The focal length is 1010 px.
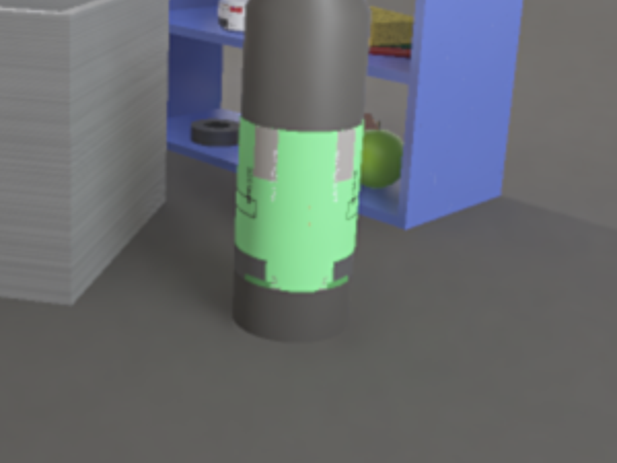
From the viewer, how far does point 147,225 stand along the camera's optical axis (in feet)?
3.074

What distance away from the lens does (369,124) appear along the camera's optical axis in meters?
1.115

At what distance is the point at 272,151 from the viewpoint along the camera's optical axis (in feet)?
2.244

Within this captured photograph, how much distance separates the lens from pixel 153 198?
3.150ft

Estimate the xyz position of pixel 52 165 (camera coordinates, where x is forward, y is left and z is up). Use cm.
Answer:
(72.7, 18.7, 4.8)

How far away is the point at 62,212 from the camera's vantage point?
2.423 feet

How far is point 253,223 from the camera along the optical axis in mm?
709

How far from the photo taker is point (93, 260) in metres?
0.803

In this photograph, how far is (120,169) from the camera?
846 millimetres

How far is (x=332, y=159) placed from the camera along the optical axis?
688 mm
